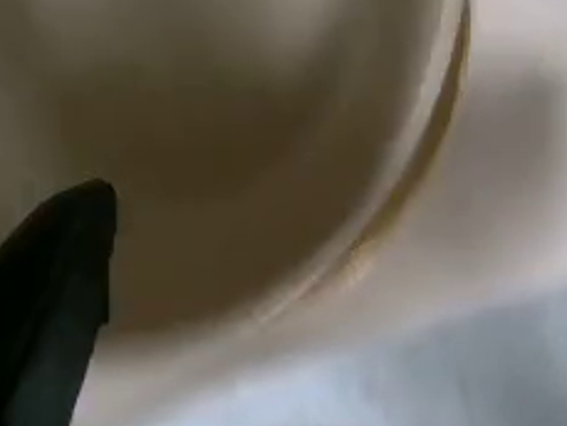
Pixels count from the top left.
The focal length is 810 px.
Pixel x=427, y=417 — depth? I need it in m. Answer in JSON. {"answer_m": 0.621}
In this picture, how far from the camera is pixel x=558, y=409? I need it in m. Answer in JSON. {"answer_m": 0.583}
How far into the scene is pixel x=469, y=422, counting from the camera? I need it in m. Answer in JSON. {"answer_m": 0.608}
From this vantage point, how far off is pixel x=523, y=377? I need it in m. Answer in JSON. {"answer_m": 0.592}
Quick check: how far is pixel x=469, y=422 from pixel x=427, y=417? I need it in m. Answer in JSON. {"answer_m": 0.033}
